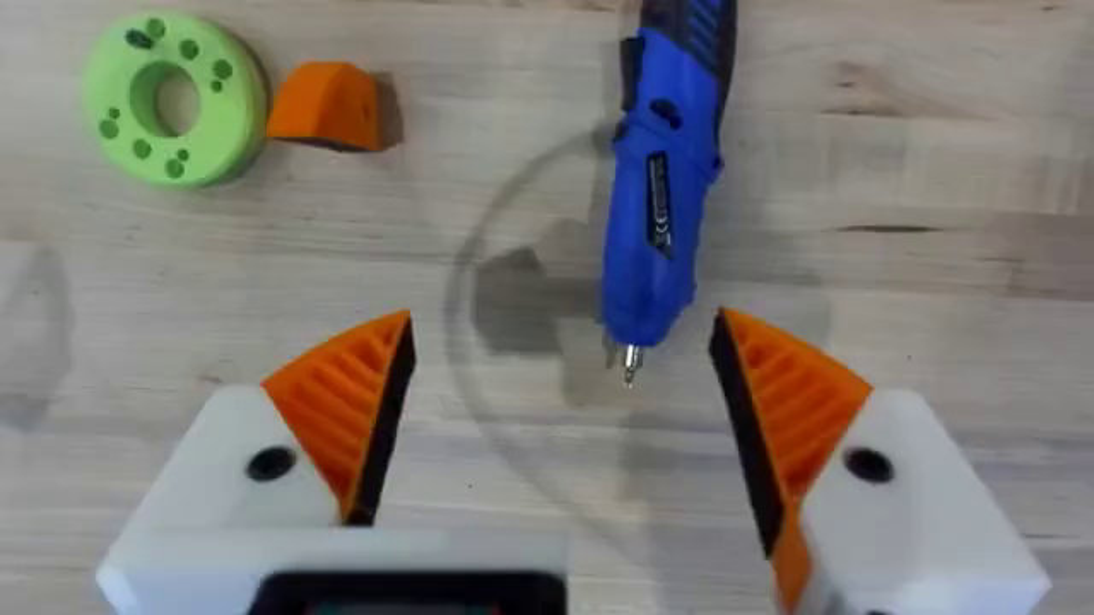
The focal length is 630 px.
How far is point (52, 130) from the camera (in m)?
0.343
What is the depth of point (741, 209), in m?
0.337
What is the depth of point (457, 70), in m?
0.330
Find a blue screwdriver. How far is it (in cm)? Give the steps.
Pixel: (677, 57)
Edge pixels: (612, 187), (704, 195)
Size in pixels = √((704 - 612)² + (195 - 187)²) = 92 px
Physical size ≈ 4.4 cm
Depth = focal length · physical size / size in pixels = 630 · 4.4 / 92 = 30.1 cm
